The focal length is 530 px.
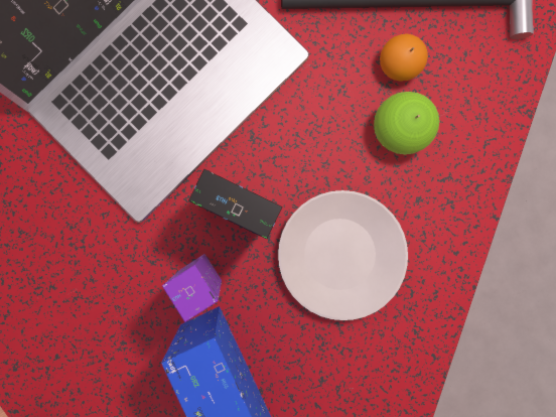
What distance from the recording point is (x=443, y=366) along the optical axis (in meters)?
0.735

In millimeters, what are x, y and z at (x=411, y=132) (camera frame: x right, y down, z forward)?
(162, -93, 668)

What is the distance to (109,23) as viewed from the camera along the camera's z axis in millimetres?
687

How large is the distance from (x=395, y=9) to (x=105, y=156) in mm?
444

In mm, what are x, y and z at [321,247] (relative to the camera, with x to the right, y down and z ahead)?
(58, 52, 722)

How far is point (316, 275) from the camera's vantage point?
0.720 meters

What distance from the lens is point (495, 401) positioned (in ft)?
4.767

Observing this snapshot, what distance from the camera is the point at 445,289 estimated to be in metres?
0.739

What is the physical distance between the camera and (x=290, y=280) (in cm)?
70.1

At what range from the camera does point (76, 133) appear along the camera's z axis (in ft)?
2.261

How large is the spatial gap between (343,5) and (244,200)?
1.120ft

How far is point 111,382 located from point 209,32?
0.489m

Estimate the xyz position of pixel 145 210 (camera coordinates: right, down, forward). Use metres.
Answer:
(-0.177, 0.002, 0.694)

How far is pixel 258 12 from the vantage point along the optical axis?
2.347ft

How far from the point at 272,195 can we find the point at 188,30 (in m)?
0.250

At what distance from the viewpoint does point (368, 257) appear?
727 millimetres
